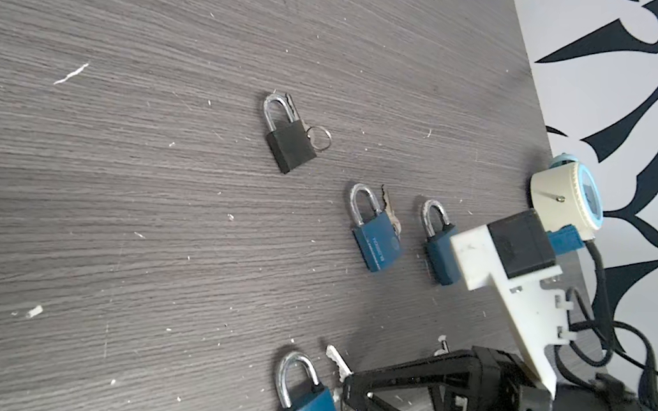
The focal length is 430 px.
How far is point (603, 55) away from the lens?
0.747m

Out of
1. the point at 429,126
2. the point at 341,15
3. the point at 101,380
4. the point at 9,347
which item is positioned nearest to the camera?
the point at 9,347

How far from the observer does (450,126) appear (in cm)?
50.5

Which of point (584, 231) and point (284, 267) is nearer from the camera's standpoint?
point (284, 267)

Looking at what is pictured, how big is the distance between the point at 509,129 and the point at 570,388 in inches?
16.71

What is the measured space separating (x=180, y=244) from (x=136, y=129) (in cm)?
6.5

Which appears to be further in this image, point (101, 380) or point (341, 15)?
point (341, 15)

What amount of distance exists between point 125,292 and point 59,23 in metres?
0.139

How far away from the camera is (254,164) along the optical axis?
287mm

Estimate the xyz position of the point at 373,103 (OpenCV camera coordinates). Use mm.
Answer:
(36, -84, 410)

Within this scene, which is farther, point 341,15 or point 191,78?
point 341,15

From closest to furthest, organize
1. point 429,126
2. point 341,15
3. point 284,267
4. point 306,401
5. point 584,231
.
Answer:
point 306,401 → point 284,267 → point 341,15 → point 429,126 → point 584,231

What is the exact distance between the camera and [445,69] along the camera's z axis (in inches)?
20.95

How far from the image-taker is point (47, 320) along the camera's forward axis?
0.170 meters

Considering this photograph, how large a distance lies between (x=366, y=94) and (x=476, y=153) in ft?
0.611

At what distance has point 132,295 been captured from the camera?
0.202m

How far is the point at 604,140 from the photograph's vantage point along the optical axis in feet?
2.409

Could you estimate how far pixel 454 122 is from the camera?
0.517 metres

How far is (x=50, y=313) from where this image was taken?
17.2 centimetres

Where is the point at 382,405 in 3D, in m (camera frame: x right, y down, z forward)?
(0.032, 0.118, 0.270)

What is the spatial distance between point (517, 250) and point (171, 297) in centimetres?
19.0

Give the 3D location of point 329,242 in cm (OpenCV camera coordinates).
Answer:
(-0.2, 2.6, 31.9)

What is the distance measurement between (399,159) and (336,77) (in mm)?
92
